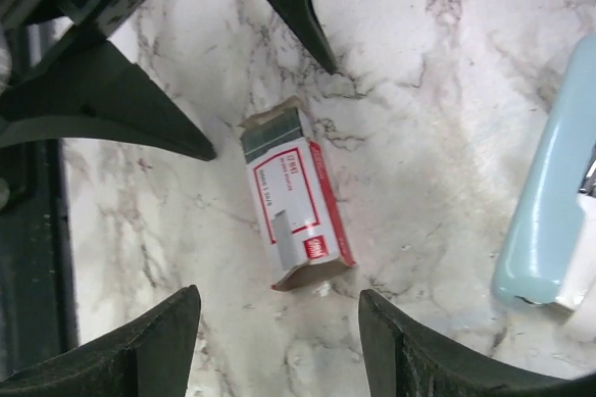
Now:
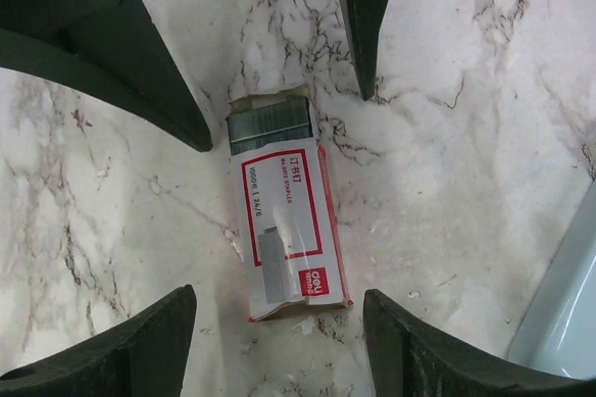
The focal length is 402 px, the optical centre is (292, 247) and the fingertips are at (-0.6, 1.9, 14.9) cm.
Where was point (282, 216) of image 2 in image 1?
[286, 202]
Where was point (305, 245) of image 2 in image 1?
[306, 220]
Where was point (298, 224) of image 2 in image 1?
[299, 205]
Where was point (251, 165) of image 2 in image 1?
[260, 168]
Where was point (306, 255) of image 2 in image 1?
[307, 228]
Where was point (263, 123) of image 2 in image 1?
[267, 135]
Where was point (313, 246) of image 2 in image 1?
[312, 219]
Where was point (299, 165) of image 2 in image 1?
[295, 160]
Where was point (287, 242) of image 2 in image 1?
[291, 220]
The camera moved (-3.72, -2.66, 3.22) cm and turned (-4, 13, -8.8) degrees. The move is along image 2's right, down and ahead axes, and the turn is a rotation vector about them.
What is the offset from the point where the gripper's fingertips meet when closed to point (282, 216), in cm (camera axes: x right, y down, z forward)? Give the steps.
In image 1: (286, 202)
Lens distortion: small
Corrected for the turn = (286, 202) rotated by (4, -13, 8.8) degrees = (202, 164)
Shift in x = 202 - 282 = -80 px
Pixels from centre = 202 - 292 = -90 px
Depth = (focal length × move right - pixels from centre × move ahead) / shift = (402 × (-3.72) - (-90) × 3.22) / (-80) = (-1495.44 - (-289.8)) / (-80) = -1205.64 / (-80) = 15.1 cm
Right of the camera = (x - centre x) × depth / focal length = (282 - 292) × 15.1 / 402 = -0.4 cm
Down from the camera = (y - centre y) × depth / focal length = (216 - 247) × 15.1 / 402 = -1.2 cm
From the fingertips = (right, down, depth) - fingertips = (-0.4, -1.2, 15.1) - (-0.6, 1.9, 14.9) = (0.2, -3.1, 0.2) cm
Between the fingers? no
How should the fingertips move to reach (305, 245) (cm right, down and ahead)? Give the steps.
In image 1: (306, 220)
Lens distortion: small
Corrected for the turn = (306, 220) rotated by (4, -13, 8.8) degrees = (220, 186)
Shift in x = 220 - 305 = -85 px
Pixels from centre = 220 - 292 = -72 px
Depth = (focal length × move right - pixels from centre × move ahead) / shift = (402 × (-3.72) - (-72) × 3.22) / (-85) = (-1495.44 - (-231.84)) / (-85) = -1263.6 / (-85) = 14.9 cm
Right of the camera = (x - centre x) × depth / focal length = (305 - 292) × 14.9 / 402 = 0.5 cm
Down from the camera = (y - centre y) × depth / focal length = (245 - 247) × 14.9 / 402 = -0.1 cm
From the fingertips = (right, down, depth) - fingertips = (0.5, -0.1, 14.9) - (-0.6, 1.9, 14.9) = (1.1, -2.0, 0.0) cm
Between the fingers? no
